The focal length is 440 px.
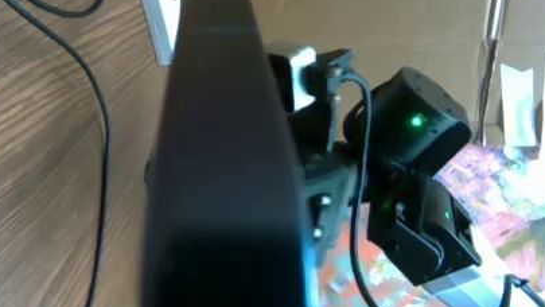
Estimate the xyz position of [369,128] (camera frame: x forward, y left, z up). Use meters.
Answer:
(0.346, -0.072, 0.019)

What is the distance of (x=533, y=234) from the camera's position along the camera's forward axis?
104.0cm

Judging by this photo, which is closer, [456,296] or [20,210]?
[20,210]

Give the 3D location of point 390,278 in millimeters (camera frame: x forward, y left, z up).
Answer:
(1183, -302, -323)

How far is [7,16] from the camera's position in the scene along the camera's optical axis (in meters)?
0.300

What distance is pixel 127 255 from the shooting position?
1.529 ft

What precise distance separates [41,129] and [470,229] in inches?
14.58

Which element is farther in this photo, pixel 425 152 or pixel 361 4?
pixel 361 4

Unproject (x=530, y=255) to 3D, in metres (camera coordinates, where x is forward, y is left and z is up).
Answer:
(1.071, -0.584, -0.231)

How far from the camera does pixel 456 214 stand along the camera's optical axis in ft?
1.274

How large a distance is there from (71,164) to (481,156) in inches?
33.28

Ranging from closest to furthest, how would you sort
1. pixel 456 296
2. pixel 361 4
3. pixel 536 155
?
1. pixel 456 296
2. pixel 361 4
3. pixel 536 155

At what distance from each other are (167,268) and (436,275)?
1.256ft

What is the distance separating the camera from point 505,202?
1009 millimetres

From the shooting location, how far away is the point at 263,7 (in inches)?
34.57

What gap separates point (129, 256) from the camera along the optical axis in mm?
472

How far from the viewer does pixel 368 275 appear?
120.0 cm

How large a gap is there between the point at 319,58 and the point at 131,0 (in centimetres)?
26.5

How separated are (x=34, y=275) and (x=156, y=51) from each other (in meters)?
0.290

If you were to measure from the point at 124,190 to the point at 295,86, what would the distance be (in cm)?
25.5

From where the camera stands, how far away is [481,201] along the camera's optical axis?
1.020 metres

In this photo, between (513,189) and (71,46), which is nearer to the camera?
(71,46)

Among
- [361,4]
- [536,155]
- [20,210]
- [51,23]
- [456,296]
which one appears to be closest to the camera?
[20,210]
